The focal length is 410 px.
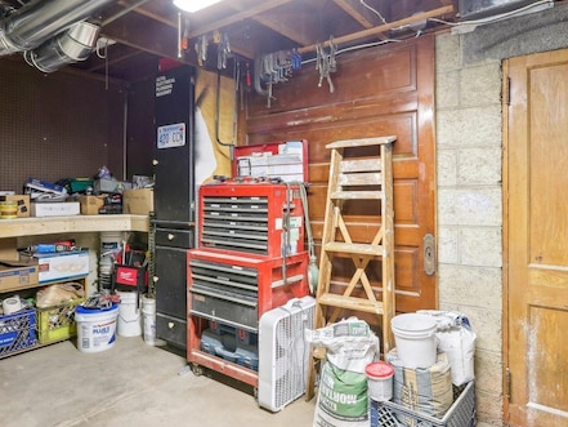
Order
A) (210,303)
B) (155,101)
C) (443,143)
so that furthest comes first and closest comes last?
1. (155,101)
2. (210,303)
3. (443,143)

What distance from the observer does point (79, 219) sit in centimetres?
358

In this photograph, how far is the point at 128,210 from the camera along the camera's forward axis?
390cm

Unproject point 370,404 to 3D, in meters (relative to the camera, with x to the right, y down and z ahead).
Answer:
(0.45, 0.99, 2.16)

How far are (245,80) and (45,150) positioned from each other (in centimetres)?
215

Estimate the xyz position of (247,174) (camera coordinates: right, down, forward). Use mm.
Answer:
(-295, -321, 3322)

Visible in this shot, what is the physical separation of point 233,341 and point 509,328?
1.78 m

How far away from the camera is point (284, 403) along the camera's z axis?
8.41ft

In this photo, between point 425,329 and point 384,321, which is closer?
point 425,329

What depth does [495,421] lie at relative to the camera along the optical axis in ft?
7.72

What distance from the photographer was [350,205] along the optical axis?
2.84 m

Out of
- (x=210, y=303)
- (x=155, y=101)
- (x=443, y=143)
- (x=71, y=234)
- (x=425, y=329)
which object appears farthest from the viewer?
(x=71, y=234)

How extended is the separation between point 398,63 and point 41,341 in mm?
3590

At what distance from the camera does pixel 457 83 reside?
2.38 meters

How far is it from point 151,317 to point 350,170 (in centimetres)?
218

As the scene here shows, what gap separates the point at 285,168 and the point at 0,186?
263 centimetres

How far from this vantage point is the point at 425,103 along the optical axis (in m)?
2.49

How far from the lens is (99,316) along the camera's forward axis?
11.3ft

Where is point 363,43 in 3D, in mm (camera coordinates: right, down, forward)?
(550, -1171, 2720)

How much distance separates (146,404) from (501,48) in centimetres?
301

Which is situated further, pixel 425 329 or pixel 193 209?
pixel 193 209

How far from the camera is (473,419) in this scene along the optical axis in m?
2.28
